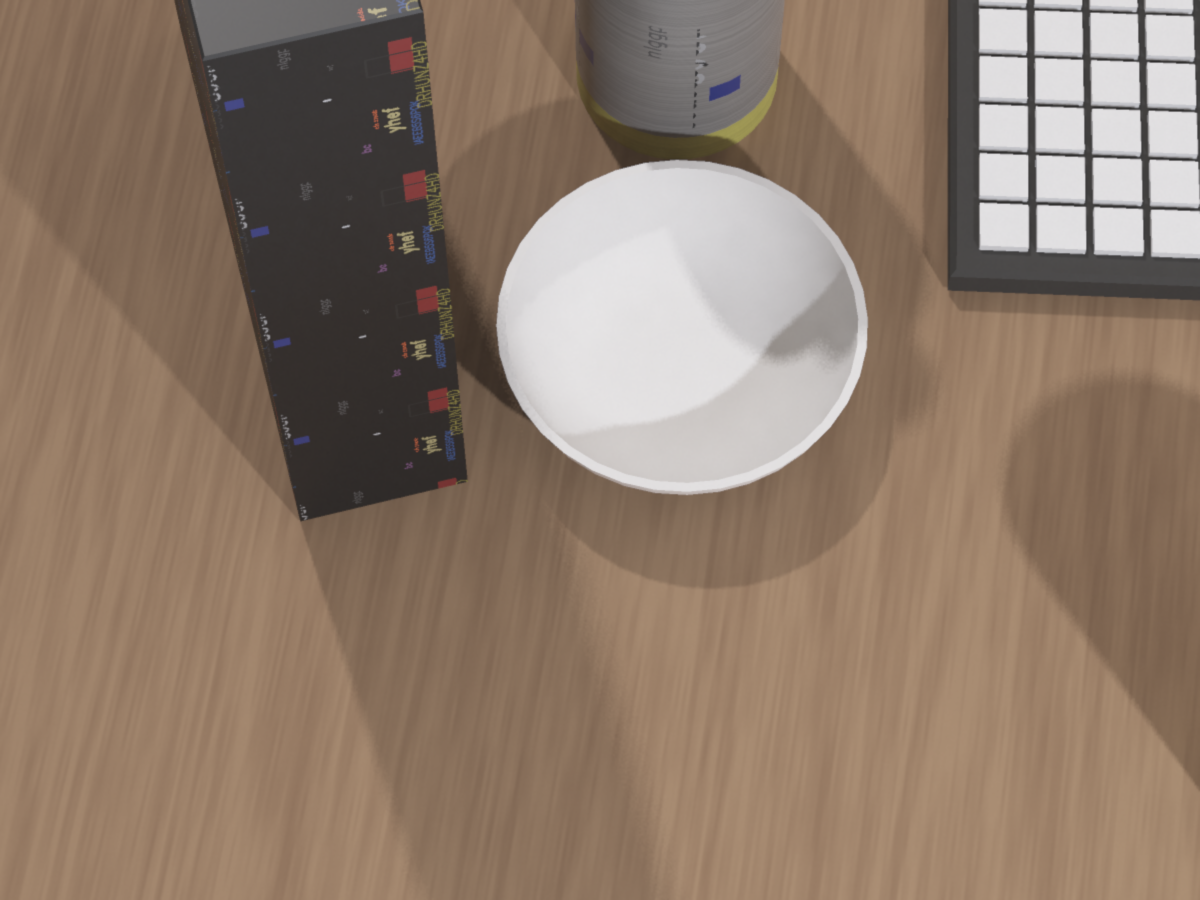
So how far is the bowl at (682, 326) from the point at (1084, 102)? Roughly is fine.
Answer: ~16cm
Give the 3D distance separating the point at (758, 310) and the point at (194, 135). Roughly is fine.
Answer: ~20cm
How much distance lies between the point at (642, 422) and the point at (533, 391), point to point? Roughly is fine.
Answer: ~4cm
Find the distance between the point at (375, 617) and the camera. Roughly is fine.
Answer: ~107cm
